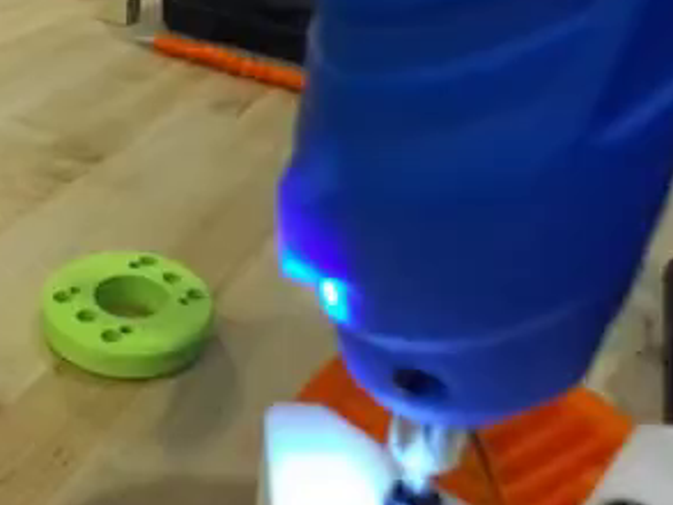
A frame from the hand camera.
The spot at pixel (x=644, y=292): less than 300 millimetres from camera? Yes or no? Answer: no
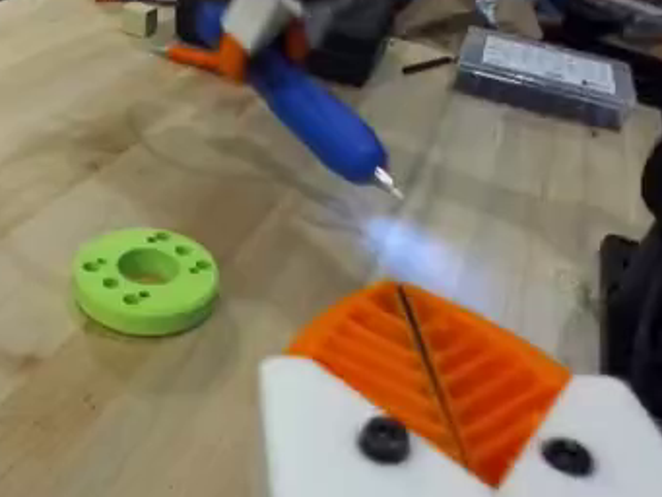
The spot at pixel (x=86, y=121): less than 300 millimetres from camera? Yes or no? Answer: no
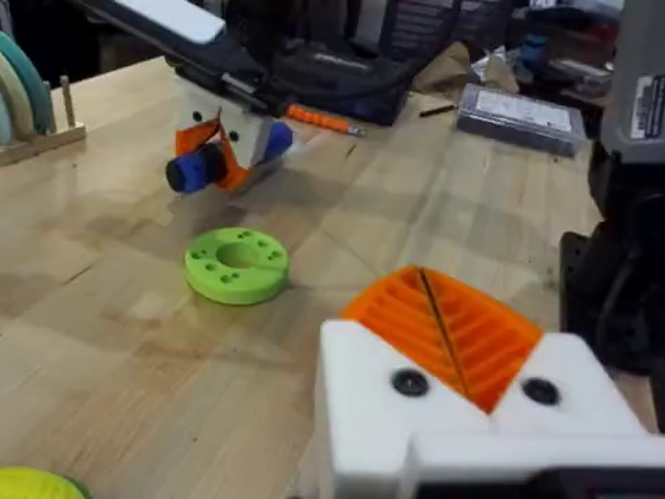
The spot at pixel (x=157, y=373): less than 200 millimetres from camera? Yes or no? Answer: no
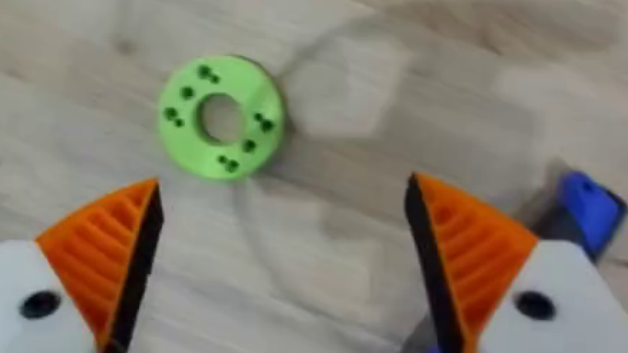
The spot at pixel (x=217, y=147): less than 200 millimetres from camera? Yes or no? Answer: no
